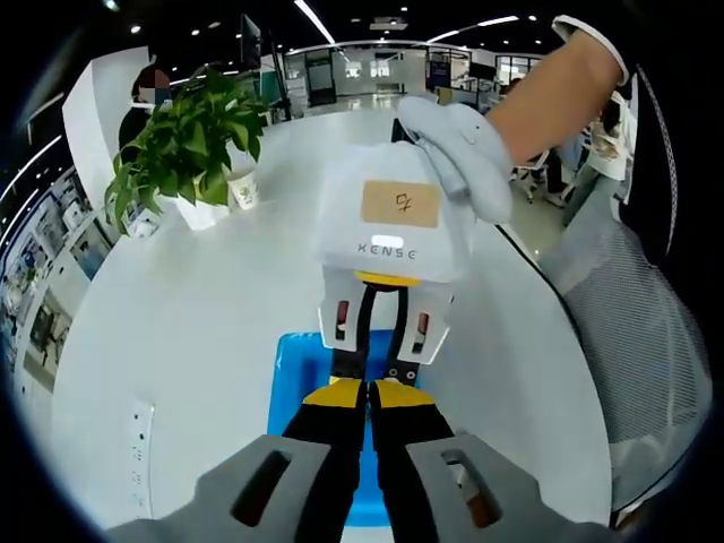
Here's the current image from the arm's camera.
how far between the point at [462, 306] and the point at [293, 72]
(Unit: metres) Roughly is fine. Tell me briefly.
Close to 6.10 meters.
How far is the point at [293, 72] from where the picture was taken? (Unit: metres) Roughly is fine. Answer in a sentence.
It's about 3.85 meters away.
What distance is the point at [462, 306] from the camera at? (Unit: metres) Roughly is fine. Tell me briefly.
0.27 meters, roughly.
Depth estimate for the point at [289, 110], please. (Unit: metres) Roughly is fine. Tell me briefly.
About 1.31 meters.
does the point at [191, 376] sit closer to the lens than the point at [177, 263] does
Yes
